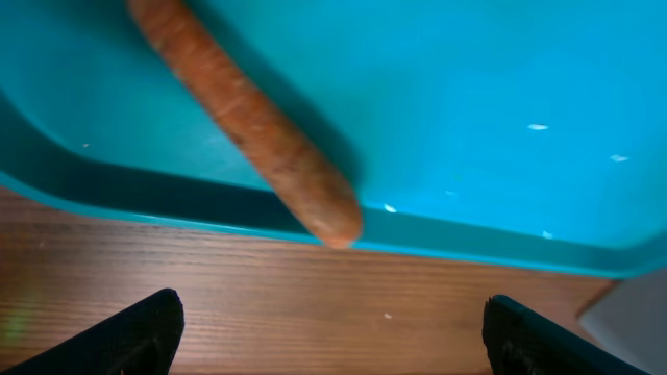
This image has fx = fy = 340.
Shift needed to aim at the teal tray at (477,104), excluding any forward motion in centimeters? Roughly is fine. Answer: right by 6, then up by 4
how much further does the gripper need to advance to be level with the teal tray
(Unit: centimeters) Roughly is fine. Just the number. Answer: 8
